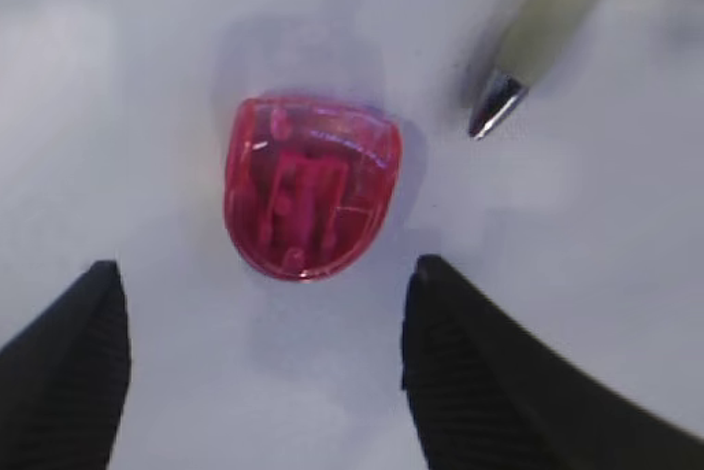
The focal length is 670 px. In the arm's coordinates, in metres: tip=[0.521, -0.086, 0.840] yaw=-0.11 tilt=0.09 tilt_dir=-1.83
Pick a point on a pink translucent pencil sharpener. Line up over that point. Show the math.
Pink translucent pencil sharpener: pixel (311, 187)
Going straight down, the gripper lands at: (261, 192)
Error right in the picture ≈ 0.011 m
Error up in the picture ≈ 0.000 m
Picture right, in the arm's axes = (cos(yaw), sin(yaw)) = (cos(-0.11), sin(-0.11)) = (0.994, -0.110)
Picture up, in the arm's axes = (-sin(yaw), cos(yaw)) = (0.110, 0.994)
Move = error right × picture right + error up × picture up = 0.011 × (0.994, -0.110) + 0.000 × (0.110, 0.994) = (0.011, -0.001) m
New position = tip + move = (0.521, -0.086) + (0.011, -0.001) = (0.532, -0.087) m
Length of the move = √(0.011² + (-0.001)²) = 0.011 m
Already lined up (within 0.02 m)? 0.011 < 0.02, so yes
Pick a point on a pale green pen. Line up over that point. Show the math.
Pale green pen: pixel (540, 26)
Going straight down, the gripper lands at: (261, 192)
Error right in the picture ≈ 0.058 m
Error up in the picture ≈ 0.033 m
Picture right, in the arm's axes = (cos(yaw), sin(yaw)) = (cos(-0.11), sin(-0.11)) = (0.994, -0.110)
Picture up, in the arm's axes = (-sin(yaw), cos(yaw)) = (0.110, 0.994)
Move = error right × picture right + error up × picture up = 0.058 × (0.994, -0.110) + 0.033 × (0.110, 0.994) = (0.061, 0.026) m
New position = tip + move = (0.521, -0.086) + (0.061, 0.026) = (0.582, -0.060) m
Length of the move = √(0.061² + 0.026²) = 0.066 m
Already lined up (within 0.02 m)? 0.066 ≥ 0.02, so no
